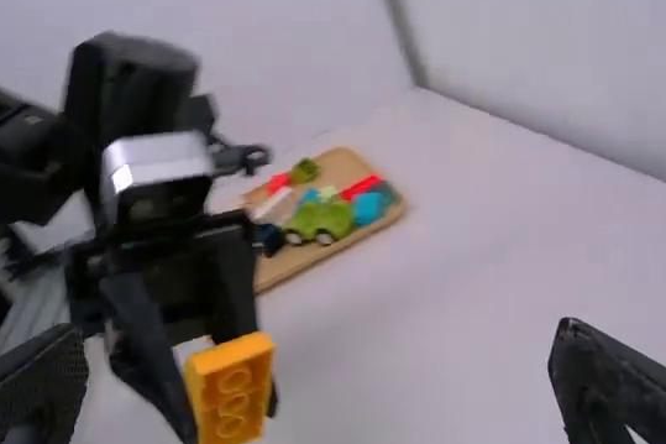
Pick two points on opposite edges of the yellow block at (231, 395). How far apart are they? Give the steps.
True size ≈ 3.1 cm
Endpoints: (192, 402), (270, 390)
Size in pixels = √((270 - 192)² + (402 - 390)²) = 79 px
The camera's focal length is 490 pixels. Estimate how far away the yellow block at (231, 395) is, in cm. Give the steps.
Distance = focal length × true size / size in pixels = 490 × 3.1 / 79 = 19.2 cm
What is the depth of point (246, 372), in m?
0.186
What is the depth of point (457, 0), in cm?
71.4
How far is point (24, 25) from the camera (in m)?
0.729
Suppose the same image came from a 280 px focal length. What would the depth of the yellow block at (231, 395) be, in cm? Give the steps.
Distance = focal length × true size / size in pixels = 280 × 3.1 / 79 = 11.0 cm
